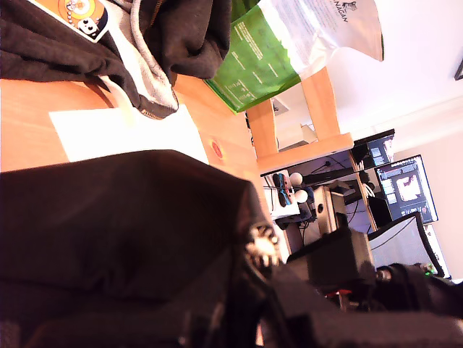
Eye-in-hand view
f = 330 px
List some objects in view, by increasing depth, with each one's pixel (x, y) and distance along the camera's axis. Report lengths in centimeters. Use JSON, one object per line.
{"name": "black fabric item", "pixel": [124, 233], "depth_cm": 17.6}
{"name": "black fabric item", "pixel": [35, 46], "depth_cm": 22.4}
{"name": "white paper sheet", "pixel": [83, 135], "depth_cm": 26.2}
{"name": "black fabric item", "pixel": [185, 37], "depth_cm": 35.1}
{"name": "green white plastic bag", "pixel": [276, 45], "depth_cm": 45.9}
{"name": "wooden chair", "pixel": [318, 93], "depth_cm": 68.8}
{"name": "computer monitor", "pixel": [404, 241], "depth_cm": 204.8}
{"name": "computer monitor", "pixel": [376, 150], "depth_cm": 283.7}
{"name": "computer monitor", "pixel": [404, 184], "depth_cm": 288.7}

